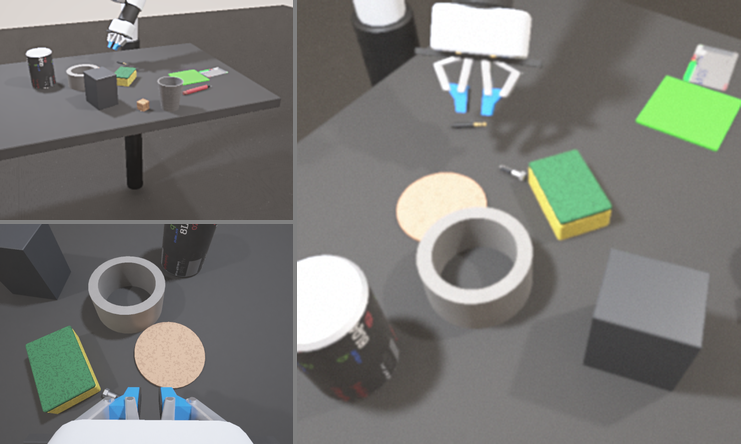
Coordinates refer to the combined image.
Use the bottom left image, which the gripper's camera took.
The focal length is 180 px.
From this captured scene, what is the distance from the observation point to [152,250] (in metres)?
0.34

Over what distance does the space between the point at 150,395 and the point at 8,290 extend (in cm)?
28.0

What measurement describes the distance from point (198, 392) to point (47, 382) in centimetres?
17.2

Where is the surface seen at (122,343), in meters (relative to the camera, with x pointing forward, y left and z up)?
(0.248, 0.034, -0.014)

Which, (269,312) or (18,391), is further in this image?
(269,312)

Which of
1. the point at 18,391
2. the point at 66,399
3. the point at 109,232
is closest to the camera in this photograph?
the point at 66,399

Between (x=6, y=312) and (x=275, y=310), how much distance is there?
0.41 meters

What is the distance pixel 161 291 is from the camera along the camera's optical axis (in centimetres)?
22.9

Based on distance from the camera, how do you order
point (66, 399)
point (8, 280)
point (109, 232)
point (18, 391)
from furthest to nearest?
1. point (109, 232)
2. point (8, 280)
3. point (18, 391)
4. point (66, 399)

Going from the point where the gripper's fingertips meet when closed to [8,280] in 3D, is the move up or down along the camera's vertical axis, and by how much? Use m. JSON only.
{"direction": "up", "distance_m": 0.124}

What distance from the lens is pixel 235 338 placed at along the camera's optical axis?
252mm

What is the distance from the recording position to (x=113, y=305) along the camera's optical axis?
0.717 ft

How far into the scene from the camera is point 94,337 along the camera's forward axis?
9.92 inches

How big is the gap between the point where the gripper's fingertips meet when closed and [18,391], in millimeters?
176

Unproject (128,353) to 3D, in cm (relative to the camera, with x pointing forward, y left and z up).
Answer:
(24.1, 2.4, -2.6)

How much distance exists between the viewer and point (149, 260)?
32.4 centimetres

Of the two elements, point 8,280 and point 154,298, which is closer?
point 154,298

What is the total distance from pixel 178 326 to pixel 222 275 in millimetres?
135

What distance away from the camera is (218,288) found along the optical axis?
0.967ft

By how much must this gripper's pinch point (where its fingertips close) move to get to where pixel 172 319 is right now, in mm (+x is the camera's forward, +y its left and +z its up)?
(124, -36, 68)

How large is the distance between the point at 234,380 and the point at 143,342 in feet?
0.41

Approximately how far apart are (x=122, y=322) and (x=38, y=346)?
0.10 metres

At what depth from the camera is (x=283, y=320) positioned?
0.27 metres

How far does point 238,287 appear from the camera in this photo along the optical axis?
0.971ft

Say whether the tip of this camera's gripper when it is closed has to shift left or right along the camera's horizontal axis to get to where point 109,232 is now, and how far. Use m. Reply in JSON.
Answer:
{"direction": "left", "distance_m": 0.078}

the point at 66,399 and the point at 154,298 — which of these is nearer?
the point at 66,399

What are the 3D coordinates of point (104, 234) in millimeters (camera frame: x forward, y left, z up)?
(358, 85, 200)
